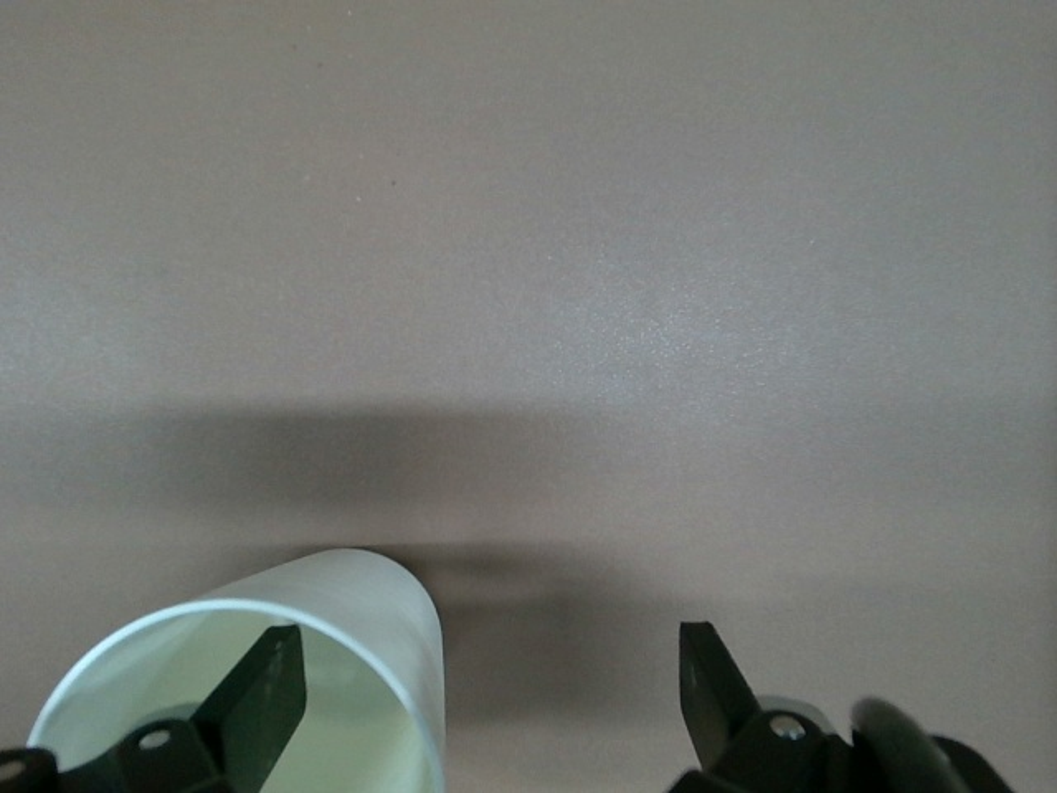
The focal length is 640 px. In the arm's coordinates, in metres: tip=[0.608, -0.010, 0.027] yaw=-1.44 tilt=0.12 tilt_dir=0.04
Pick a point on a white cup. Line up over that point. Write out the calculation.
White cup: pixel (369, 736)
Going straight down, the gripper lands at: (495, 594)
Offset right in the image ≈ -0.039 m
Offset up in the image ≈ -0.041 m
Image right, in the arm's axes = (cos(yaw), sin(yaw)) = (cos(-1.44), sin(-1.44)) = (0.130, -0.991)
Image up, in the arm's axes = (-sin(yaw), cos(yaw)) = (0.991, 0.130)
Move = offset right × image right + offset up × image up = -0.039 × (0.130, -0.991) + (-0.041) × (0.991, 0.130) = (-0.046, 0.033) m
New position = tip + move = (0.608, -0.010) + (-0.046, 0.033) = (0.562, 0.023) m
Distance to move = √((-0.046)² + 0.033²) = 0.057 m
Lined up before the move (within 0.02 m)? 0.057 ≥ 0.02, so no
